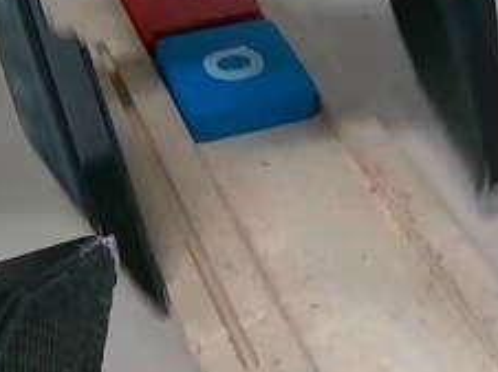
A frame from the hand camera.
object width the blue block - 3.0cm
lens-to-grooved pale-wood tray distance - 15.9cm
